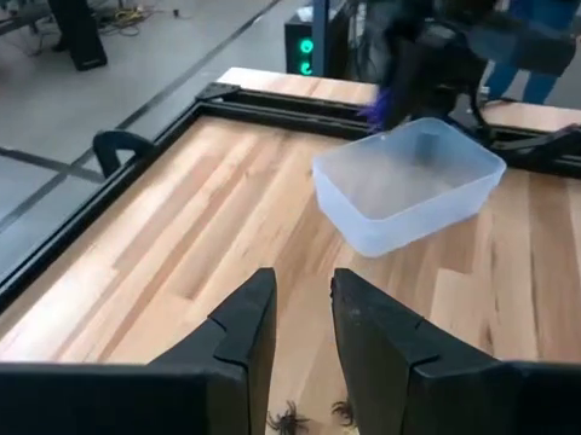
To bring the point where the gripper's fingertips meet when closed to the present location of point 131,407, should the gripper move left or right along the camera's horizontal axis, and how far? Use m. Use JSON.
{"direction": "left", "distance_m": 0.019}

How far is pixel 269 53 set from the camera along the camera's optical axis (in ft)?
10.311

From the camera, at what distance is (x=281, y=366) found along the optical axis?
0.348 meters

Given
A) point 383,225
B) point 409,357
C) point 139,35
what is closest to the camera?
point 409,357

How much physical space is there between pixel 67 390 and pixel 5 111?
132.60 inches

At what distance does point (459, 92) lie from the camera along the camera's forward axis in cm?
50.0

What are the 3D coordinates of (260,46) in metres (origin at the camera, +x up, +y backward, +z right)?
(1.425, -3.257, -0.250)

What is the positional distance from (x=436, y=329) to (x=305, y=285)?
0.344 metres

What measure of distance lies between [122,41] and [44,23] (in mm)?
866

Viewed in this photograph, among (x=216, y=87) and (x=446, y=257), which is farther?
(x=216, y=87)

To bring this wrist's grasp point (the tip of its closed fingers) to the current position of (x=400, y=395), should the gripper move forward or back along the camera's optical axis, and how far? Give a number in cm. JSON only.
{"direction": "back", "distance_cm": 4.2}

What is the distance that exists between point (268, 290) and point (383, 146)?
45.8 centimetres

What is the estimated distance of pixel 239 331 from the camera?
0.068 meters

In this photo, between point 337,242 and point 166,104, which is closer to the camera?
point 337,242

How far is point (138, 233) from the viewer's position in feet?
1.552

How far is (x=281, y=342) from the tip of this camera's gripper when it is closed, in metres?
0.273

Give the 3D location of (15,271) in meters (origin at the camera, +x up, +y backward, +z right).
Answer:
(-0.060, -0.416, -0.305)

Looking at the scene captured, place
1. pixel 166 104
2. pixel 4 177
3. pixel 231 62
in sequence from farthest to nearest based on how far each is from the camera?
pixel 231 62 > pixel 166 104 > pixel 4 177

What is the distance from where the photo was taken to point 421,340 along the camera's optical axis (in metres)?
0.068

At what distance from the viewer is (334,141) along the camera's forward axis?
0.601 meters

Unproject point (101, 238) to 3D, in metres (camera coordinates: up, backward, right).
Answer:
(-0.026, -0.470, -0.233)

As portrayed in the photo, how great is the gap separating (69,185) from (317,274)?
1.998 meters

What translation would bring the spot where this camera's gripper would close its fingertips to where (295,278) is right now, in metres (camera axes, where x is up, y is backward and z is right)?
(-0.045, -0.309, 0.000)

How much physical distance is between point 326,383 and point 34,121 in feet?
9.542

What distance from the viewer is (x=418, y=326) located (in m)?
0.073

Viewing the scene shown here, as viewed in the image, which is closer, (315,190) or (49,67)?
(315,190)

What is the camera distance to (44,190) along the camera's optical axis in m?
1.983
